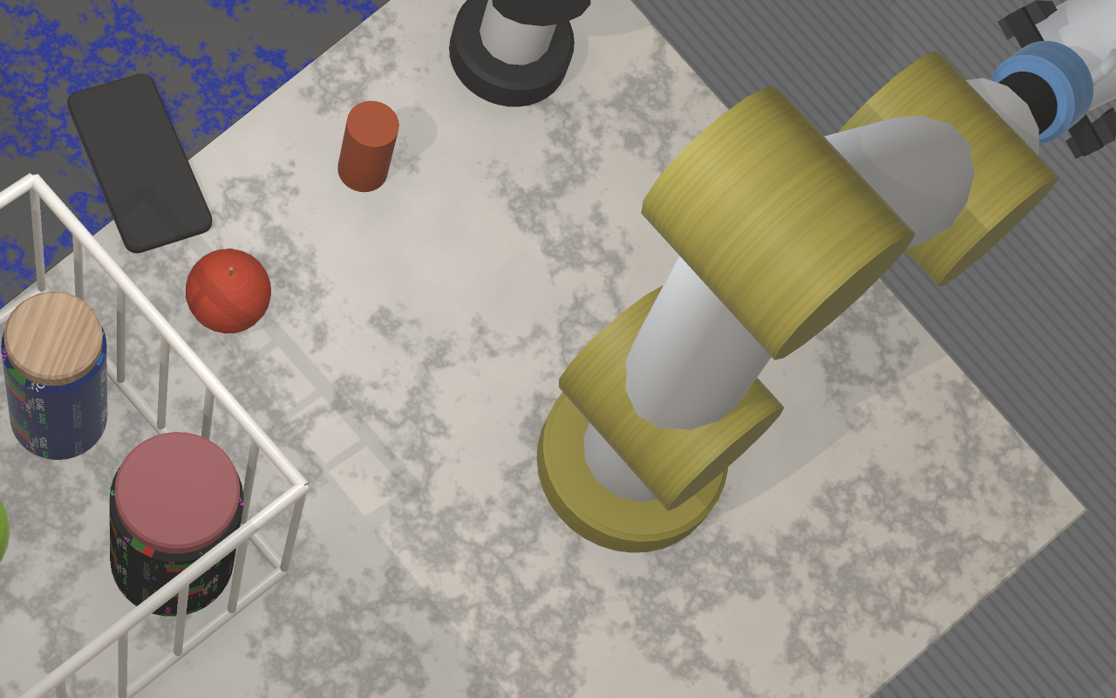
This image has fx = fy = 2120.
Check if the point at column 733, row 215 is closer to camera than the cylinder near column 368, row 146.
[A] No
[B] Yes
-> [B] Yes
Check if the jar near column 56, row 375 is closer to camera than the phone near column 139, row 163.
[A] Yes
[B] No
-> [A] Yes
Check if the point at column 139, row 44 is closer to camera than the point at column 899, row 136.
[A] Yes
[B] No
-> [B] No
